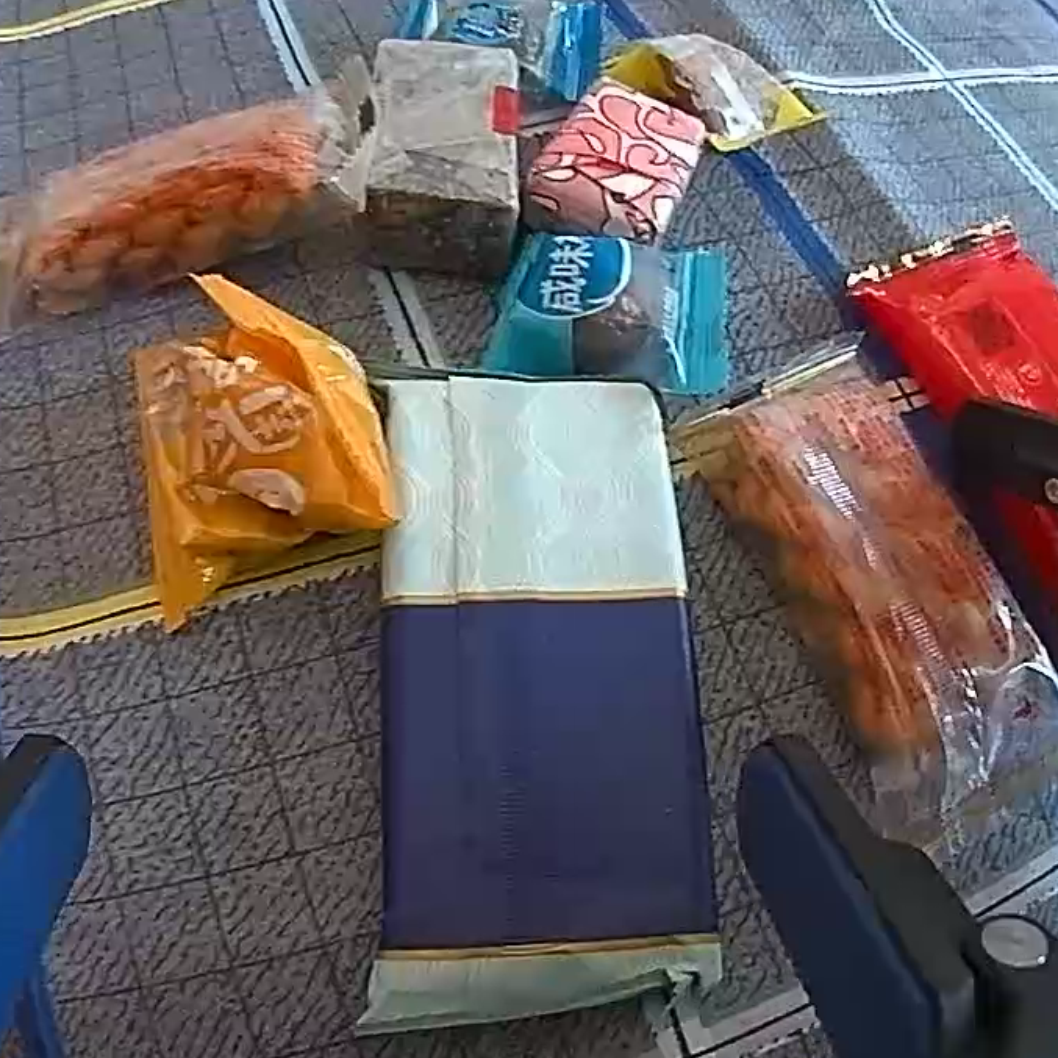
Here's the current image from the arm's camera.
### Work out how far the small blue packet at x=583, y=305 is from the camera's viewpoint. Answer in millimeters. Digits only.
186

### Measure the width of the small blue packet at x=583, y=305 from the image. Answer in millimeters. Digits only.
29

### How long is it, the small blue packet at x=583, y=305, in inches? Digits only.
1.8

